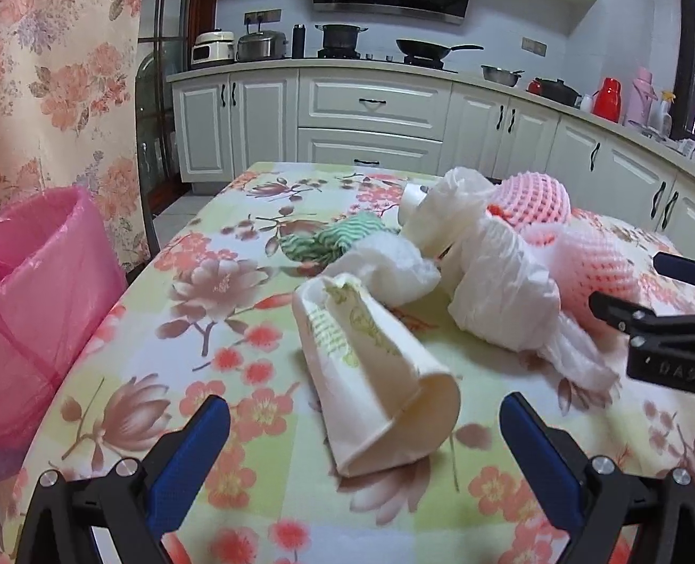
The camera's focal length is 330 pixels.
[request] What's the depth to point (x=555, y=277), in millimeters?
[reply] 175 mm
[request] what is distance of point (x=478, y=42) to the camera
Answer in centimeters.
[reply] 154 cm
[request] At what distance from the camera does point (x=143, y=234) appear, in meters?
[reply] 0.58 m
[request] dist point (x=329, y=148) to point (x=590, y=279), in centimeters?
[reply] 161 cm
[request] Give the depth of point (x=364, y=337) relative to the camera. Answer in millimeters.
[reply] 151 mm
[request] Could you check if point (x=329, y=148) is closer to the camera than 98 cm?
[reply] Nope
